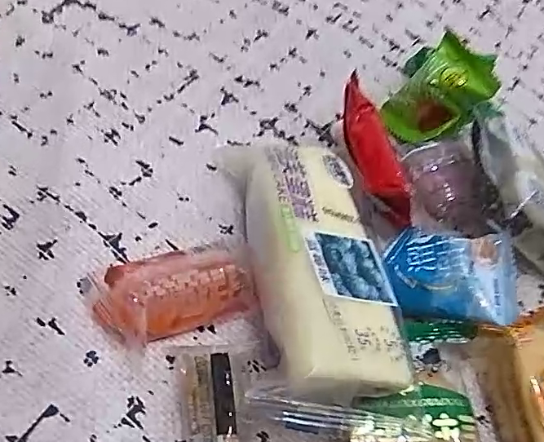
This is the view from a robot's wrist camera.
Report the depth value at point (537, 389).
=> 20.4 centimeters
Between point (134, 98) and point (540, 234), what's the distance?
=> 19.3 centimeters
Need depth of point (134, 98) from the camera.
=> 27.5 centimeters
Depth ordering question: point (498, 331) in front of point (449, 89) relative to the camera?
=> Yep
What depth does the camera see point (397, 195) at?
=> 24.8 centimeters
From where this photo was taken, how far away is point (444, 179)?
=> 26.6 centimeters
